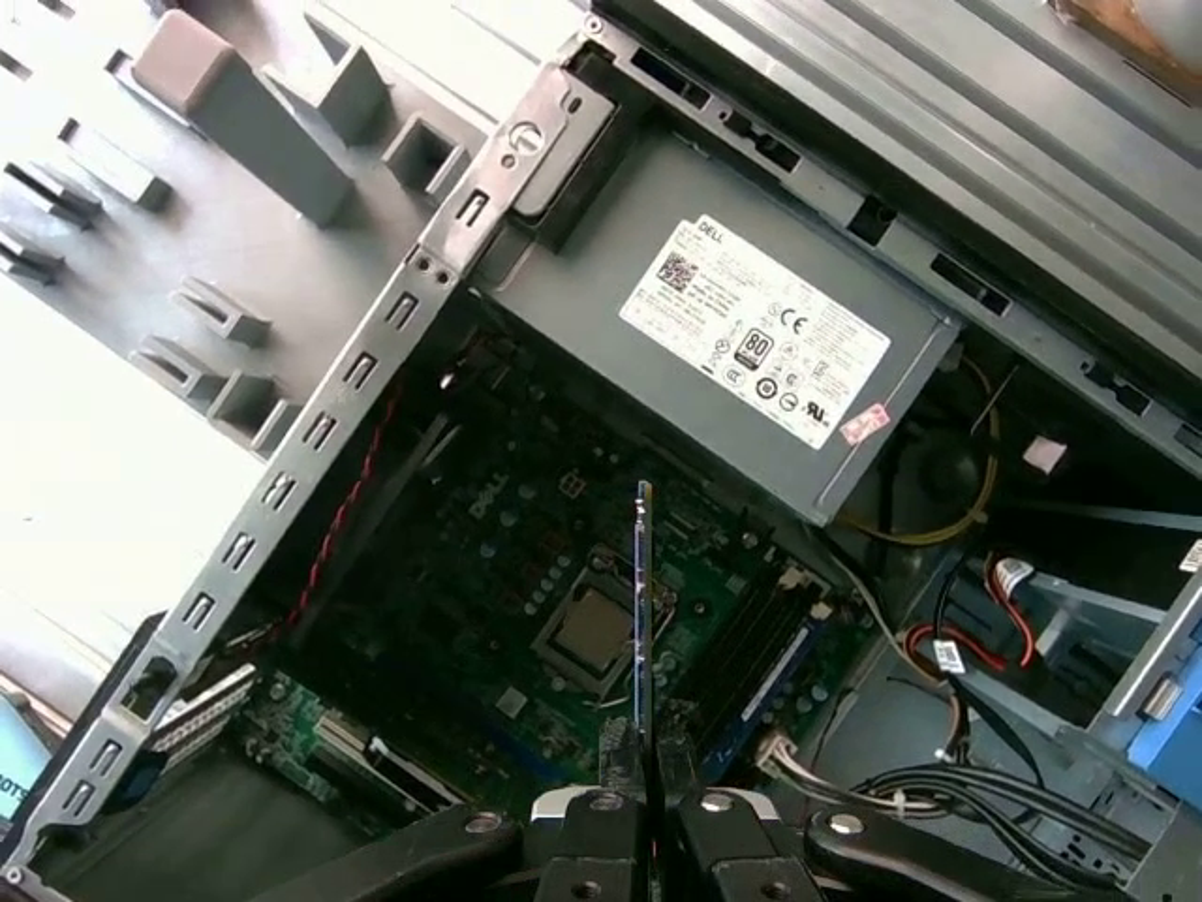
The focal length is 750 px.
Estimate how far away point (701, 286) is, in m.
0.237
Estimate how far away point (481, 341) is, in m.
0.334
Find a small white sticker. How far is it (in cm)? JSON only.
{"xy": [785, 348], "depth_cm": 23.7}
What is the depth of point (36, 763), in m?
0.368
